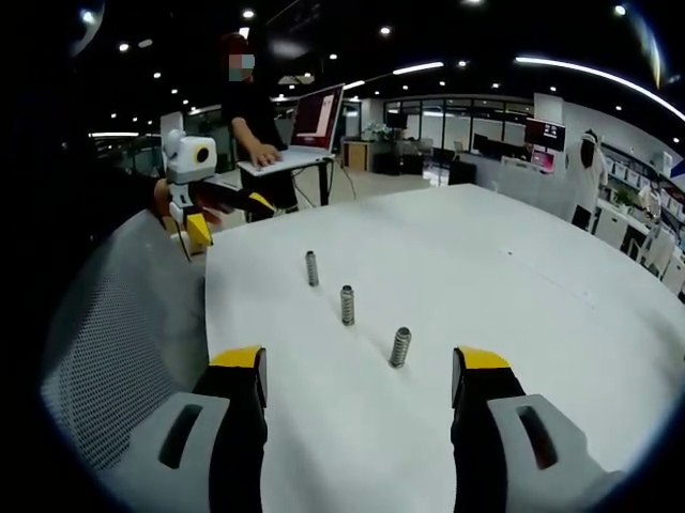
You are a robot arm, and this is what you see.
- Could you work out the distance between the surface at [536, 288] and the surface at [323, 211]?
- 59.3 cm.
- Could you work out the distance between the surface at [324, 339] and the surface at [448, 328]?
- 16.2 cm.
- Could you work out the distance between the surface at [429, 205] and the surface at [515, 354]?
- 59.1 cm.
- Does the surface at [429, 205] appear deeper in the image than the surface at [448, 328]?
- Yep.
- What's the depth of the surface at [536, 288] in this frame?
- 32.4 cm.
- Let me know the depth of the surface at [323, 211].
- 67.2 cm.
